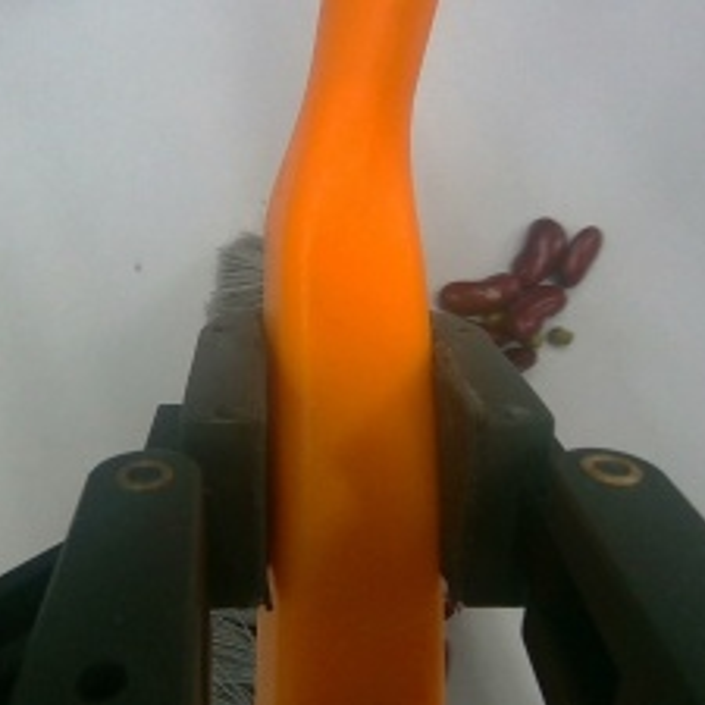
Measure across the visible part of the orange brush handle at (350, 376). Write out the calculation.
True size ≈ 2.0 cm
Edges: (274, 376), (430, 376)
Size in the image = 430 − 274 = 156 px
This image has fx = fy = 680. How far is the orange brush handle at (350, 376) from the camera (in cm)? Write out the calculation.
Depth = focal length × true size ÷ size in the image = 680 × 2.0 ÷ 156 = 8.7 cm
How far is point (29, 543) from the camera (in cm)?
15.5
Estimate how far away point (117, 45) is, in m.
0.178
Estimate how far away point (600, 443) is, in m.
0.143
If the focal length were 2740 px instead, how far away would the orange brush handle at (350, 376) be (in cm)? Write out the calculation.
Depth = focal length × true size ÷ size in the image = 2740 × 2.0 ÷ 156 = 35.1 cm
